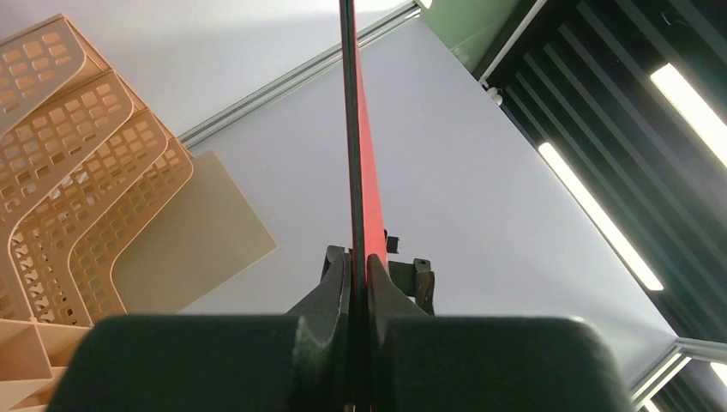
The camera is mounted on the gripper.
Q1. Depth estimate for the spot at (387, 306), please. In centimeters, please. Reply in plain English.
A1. From where the picture was taken, the spot at (387, 306) is about 8.7 centimeters away.

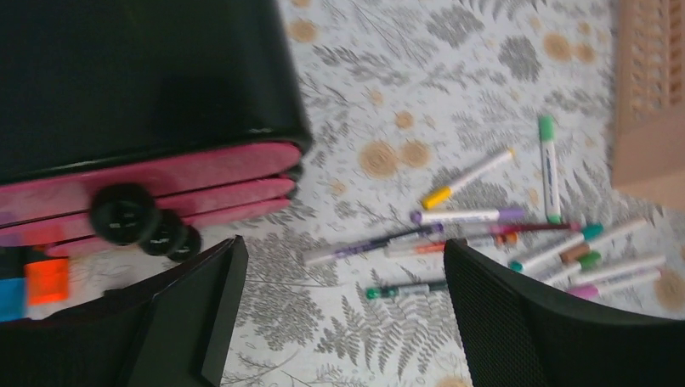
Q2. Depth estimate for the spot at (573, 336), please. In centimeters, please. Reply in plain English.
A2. From where the picture was taken, the spot at (573, 336) is about 6.2 centimeters away.

